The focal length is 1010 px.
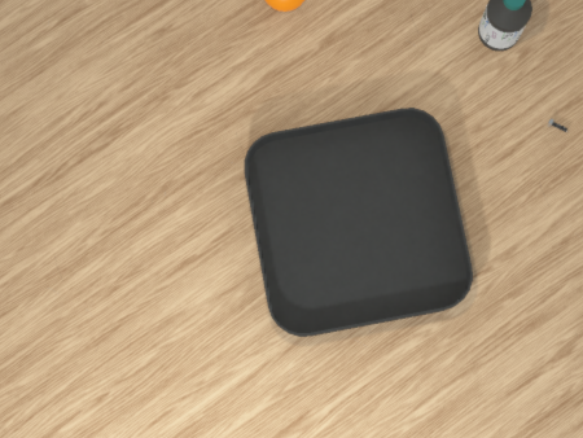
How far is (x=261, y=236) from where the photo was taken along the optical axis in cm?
154.1

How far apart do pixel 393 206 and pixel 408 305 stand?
0.151 m

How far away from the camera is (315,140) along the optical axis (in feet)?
5.114

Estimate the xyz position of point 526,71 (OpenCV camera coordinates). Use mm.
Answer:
(366, -229, 1562)

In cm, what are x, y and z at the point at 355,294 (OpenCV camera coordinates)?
(9.6, 11.4, 152.2)

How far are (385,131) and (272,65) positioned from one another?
20.5cm

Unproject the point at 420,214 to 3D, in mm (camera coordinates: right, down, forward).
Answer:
(196, -7, 1535)

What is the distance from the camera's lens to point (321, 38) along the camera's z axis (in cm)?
158.5

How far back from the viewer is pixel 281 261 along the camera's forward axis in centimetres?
153.5

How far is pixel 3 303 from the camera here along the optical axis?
1.548m

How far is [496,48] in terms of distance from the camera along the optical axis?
5.107ft

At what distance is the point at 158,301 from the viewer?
153.8 centimetres

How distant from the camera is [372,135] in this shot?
155.6cm

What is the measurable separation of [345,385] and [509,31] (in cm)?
57.6

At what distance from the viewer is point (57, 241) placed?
1.557 m
